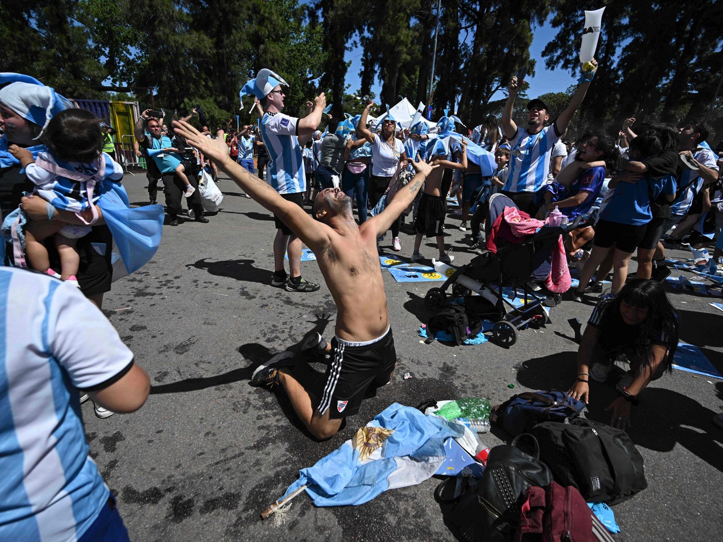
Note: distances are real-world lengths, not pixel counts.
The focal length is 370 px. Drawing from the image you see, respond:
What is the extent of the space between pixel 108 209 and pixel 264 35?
29.3 meters

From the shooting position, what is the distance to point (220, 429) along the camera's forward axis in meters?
2.41

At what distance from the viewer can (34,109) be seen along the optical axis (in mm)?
2347

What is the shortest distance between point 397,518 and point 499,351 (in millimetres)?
2064

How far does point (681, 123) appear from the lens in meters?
23.4

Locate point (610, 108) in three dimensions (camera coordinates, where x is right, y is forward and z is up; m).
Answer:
(16.65, 24.64, 10.84)

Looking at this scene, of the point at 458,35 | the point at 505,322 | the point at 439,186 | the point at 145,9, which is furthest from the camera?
the point at 458,35

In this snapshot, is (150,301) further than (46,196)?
Yes

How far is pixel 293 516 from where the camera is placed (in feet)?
6.23

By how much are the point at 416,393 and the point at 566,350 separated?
1.79 metres

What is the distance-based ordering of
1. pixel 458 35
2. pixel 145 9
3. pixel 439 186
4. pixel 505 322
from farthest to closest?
pixel 458 35
pixel 145 9
pixel 439 186
pixel 505 322

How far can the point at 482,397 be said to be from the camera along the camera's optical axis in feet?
9.45

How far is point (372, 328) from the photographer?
236 centimetres

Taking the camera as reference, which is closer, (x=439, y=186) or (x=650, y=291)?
(x=650, y=291)

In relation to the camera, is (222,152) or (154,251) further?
(154,251)

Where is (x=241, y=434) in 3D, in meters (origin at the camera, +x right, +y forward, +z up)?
(-0.78, 2.39, -1.06)

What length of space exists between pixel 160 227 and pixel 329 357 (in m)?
1.72

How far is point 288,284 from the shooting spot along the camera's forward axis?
4561 mm

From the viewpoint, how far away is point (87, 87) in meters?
18.6

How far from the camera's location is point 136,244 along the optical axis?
2.82m

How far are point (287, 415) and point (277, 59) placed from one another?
97.8 feet

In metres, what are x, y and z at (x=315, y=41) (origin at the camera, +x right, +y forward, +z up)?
(-3.84, 31.11, 19.30)

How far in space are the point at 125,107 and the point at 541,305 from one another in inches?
610
